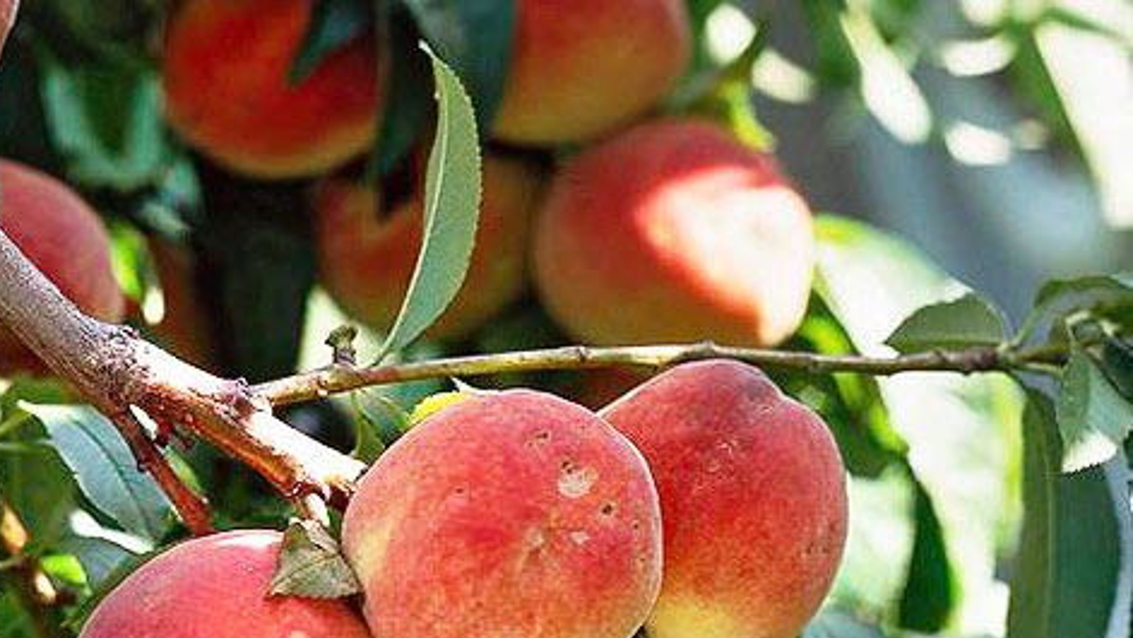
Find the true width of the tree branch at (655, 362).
The tree branch at (655, 362) measures 5mm across.

